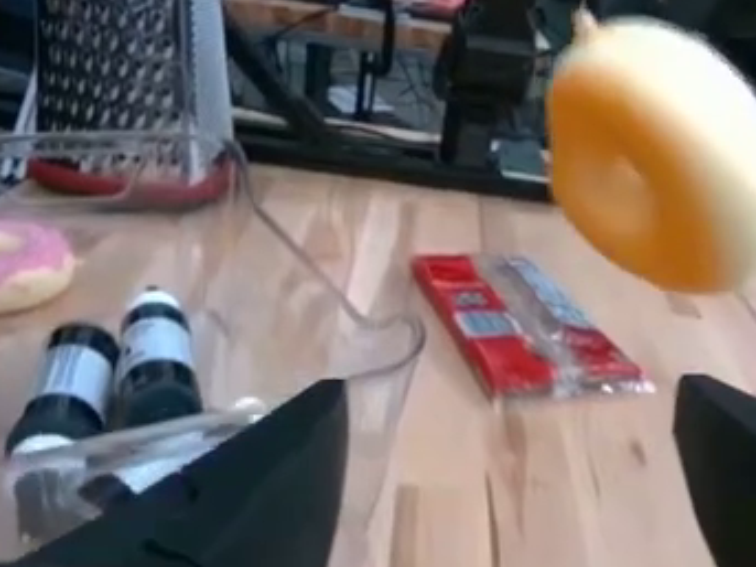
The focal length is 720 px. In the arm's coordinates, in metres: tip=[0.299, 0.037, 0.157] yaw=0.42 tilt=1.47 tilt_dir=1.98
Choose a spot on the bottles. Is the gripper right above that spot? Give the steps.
Bottles: at (76, 371)
Spot straight below the gripper: below the picture
Error right in the picture: about -0.169 m
Error up in the picture: about 0.176 m
Picture right, in the arm's axes = (cos(yaw), sin(yaw)) = (cos(0.42), sin(0.42)) = (0.913, 0.408)
Picture up, in the arm's axes = (-sin(yaw), cos(yaw)) = (-0.408, 0.913)
Move = error right * picture right + error up * picture up = -0.169 * (0.913, 0.408) + 0.176 * (-0.408, 0.913) = (-0.226, 0.092) m
Goal = tip + move = (0.299, 0.037) + (-0.226, 0.092) = (0.073, 0.129) m
Length of the move = sqrt((-0.226)^2 + 0.092^2) = 0.244 m
Lined up (within 0.02 m)? 0.244 >= 0.02, so no
